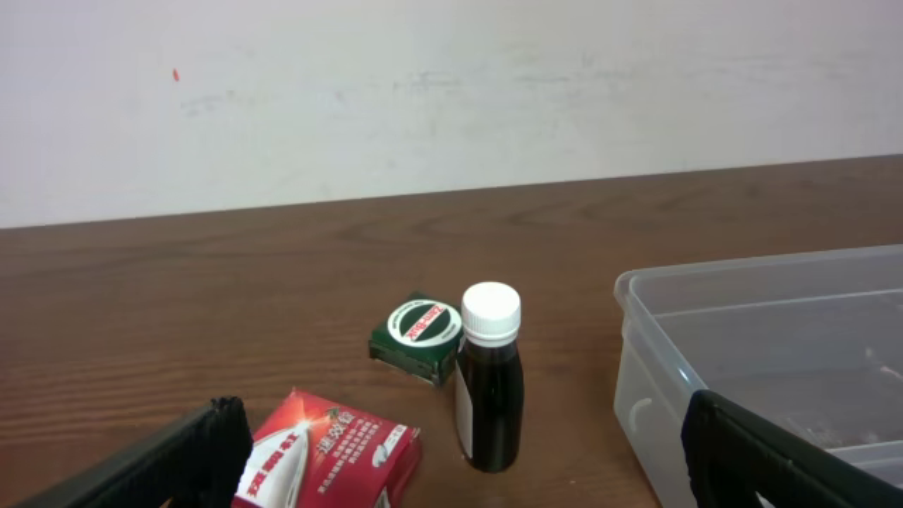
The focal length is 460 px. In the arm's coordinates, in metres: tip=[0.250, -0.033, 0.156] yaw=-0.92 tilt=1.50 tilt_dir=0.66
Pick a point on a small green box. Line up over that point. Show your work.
Small green box: at (418, 336)
Going straight down, the gripper lands: below the image
Offset right in the image ~ -0.028 m
Offset up in the image ~ 0.196 m
Image right, in the arm's axes = (cos(yaw), sin(yaw)) = (cos(-0.92), sin(-0.92)) = (0.606, -0.796)
Image up, in the arm's axes = (-sin(yaw), cos(yaw)) = (0.796, 0.606)
Move = offset right * image right + offset up * image up = -0.028 * (0.606, -0.796) + 0.196 * (0.796, 0.606) = (0.139, 0.141) m
New position = tip + move = (0.250, -0.033) + (0.139, 0.141) = (0.389, 0.108) m
Length of the move = sqrt(0.139**2 + 0.141**2) = 0.198 m
Lined up to begin with (within 0.02 m)? 0.198 >= 0.02, so no
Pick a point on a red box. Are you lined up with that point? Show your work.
Red box: at (328, 455)
Going straight down, the gripper lands: below the image
Offset right in the image ~ -0.068 m
Offset up in the image ~ 0.091 m
Image right, in the arm's axes = (cos(yaw), sin(yaw)) = (cos(-0.92), sin(-0.92)) = (0.606, -0.796)
Image up, in the arm's axes = (-sin(yaw), cos(yaw)) = (0.796, 0.606)
Move = offset right * image right + offset up * image up = -0.068 * (0.606, -0.796) + 0.091 * (0.796, 0.606) = (0.031, 0.109) m
New position = tip + move = (0.250, -0.033) + (0.031, 0.109) = (0.281, 0.076) m
Length of the move = sqrt(0.031**2 + 0.109**2) = 0.113 m
Lined up (within 0.02 m)? 0.113 >= 0.02, so no
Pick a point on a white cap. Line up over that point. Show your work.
White cap: at (491, 312)
Going straight down, the gripper lands: below the image
Offset right in the image ~ 0.017 m
Offset up in the image ~ 0.114 m
Image right, in the arm's axes = (cos(yaw), sin(yaw)) = (cos(-0.92), sin(-0.92)) = (0.606, -0.796)
Image up, in the arm's axes = (-sin(yaw), cos(yaw)) = (0.796, 0.606)
Move = offset right * image right + offset up * image up = 0.017 * (0.606, -0.796) + 0.114 * (0.796, 0.606) = (0.101, 0.056) m
New position = tip + move = (0.250, -0.033) + (0.101, 0.056) = (0.351, 0.023) m
Length of the move = sqrt(0.101**2 + 0.056**2) = 0.115 m
Lined up to begin with (within 0.02 m)? 0.115 >= 0.02, so no
